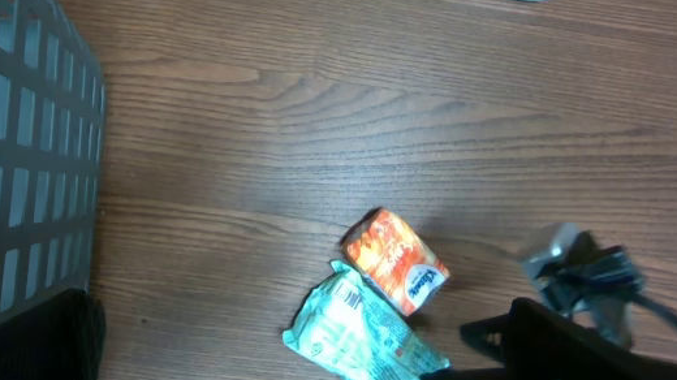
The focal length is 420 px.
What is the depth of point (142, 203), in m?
0.351
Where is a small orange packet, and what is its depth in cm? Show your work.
Position in the image: (386, 250)
Edges: (359, 224), (431, 295)
Size in the image = sqrt((431 - 359)**2 + (295 - 224)**2) = 101 px
Physical size ~ 8.2 cm
Distance = focal length * physical size / size in the image = 420 * 8.2 / 101 = 34.1 cm
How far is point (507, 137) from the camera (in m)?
0.384
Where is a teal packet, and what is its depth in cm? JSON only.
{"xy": [348, 333], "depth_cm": 33.6}
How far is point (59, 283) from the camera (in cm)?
24.6
